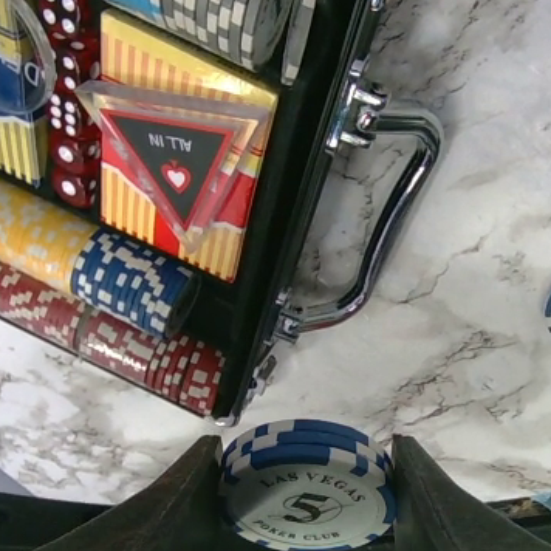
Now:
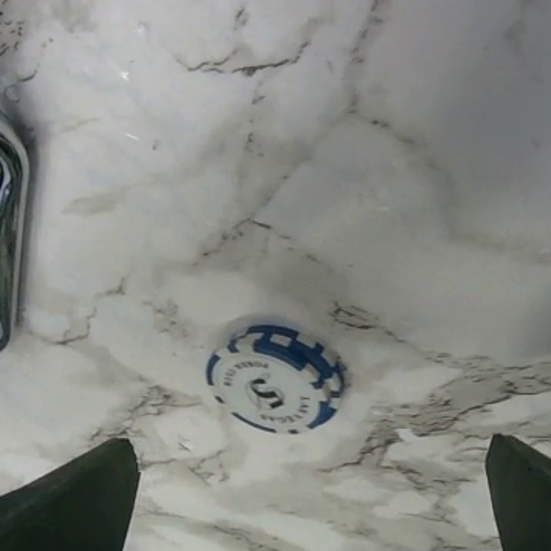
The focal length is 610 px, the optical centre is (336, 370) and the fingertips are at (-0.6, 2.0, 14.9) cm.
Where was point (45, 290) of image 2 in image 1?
[407, 256]
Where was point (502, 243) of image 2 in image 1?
out of view
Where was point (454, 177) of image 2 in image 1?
out of view
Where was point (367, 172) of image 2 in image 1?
out of view
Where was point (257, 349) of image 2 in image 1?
out of view
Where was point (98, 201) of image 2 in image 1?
[482, 176]
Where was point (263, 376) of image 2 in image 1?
out of view
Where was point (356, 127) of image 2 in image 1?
out of view
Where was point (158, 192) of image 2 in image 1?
[537, 163]
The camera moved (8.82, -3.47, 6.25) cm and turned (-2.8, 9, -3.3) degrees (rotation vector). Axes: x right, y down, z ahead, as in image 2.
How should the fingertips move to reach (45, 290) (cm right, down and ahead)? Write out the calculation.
Same point in image 1: (407, 256)
Lens distortion: small
Without the rotation = (407, 256) rotated by (2.8, -9, 3.3) degrees = (318, 227)
Parallax in x = 318 - 45 = 273 px
Pixels from centre = 318 - 336 = -18 px
Depth = (focal length * move right - pixels from centre * move ahead) / parallax = (610 * 8.82 - (-18) * 6.25) / 273 = (5380.2 - (-112.5)) / 273 = 5492.7 / 273 = 20.1 cm
Right of the camera = (x - centre x) * depth / focal length = (45 - 336) * 20.1 / 610 = -9.6 cm
Down from the camera = (y - centre y) * depth / focal length = (290 - 370) * 20.1 / 610 = -2.6 cm
Offset = (right, down, depth) - fingertips = (-9.6, -2.6, 20.1) - (-0.6, 2.0, 14.9) = (-9.0, -4.6, 5.2) cm
If I closed now, would that point be between the fingertips? no
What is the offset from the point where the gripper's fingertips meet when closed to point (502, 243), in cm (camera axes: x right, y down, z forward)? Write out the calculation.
Same point in image 1: out of view, so can't triangulate
Depth ~ 14.1 cm
Right of the camera = (x - centre x) * depth / focal length = (502 - 336) * 14.1 / 610 = 3.8 cm
Down from the camera = (y - centre y) * depth / focal length = (243 - 370) * 14.1 / 610 = -2.9 cm
Offset = (right, down, depth) - fingertips = (3.8, -2.9, 14.1) - (-0.6, 2.0, 14.9) = (4.4, -4.9, -0.8) cm
If I closed now, would that point be between the fingertips? no
